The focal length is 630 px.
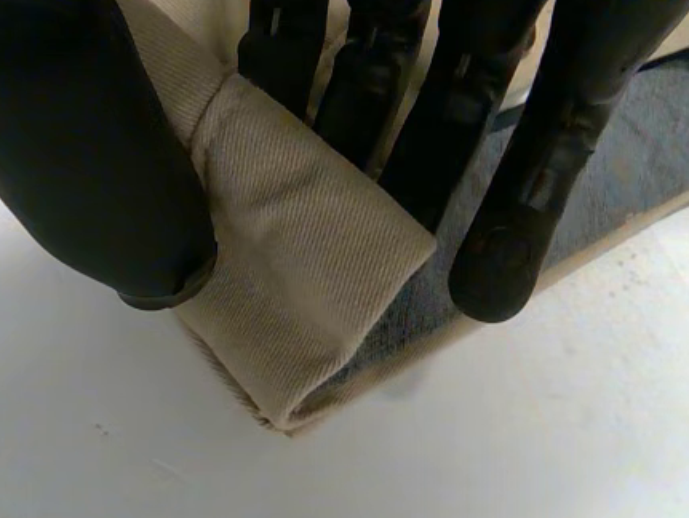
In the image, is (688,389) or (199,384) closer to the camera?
(199,384)

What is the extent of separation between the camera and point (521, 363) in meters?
0.153

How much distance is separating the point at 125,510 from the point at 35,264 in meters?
0.049

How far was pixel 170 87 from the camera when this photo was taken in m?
0.105

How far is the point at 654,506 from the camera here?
0.151 metres

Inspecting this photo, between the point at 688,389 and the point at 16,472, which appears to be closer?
the point at 16,472

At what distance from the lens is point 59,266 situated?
11.8cm

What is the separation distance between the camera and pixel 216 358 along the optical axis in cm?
12.3

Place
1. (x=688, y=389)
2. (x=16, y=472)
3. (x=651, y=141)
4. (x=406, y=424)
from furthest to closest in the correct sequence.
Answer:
(x=651, y=141) > (x=688, y=389) > (x=406, y=424) > (x=16, y=472)

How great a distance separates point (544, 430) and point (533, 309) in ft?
0.102

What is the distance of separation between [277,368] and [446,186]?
0.052m

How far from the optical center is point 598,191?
0.624ft

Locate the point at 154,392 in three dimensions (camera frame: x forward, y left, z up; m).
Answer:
(0.115, 0.036, -0.025)

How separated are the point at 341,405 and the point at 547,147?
6.3cm

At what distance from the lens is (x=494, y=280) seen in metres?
0.114

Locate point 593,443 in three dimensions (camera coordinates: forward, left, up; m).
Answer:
(0.152, -0.059, -0.044)

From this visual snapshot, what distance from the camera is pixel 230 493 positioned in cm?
11.3
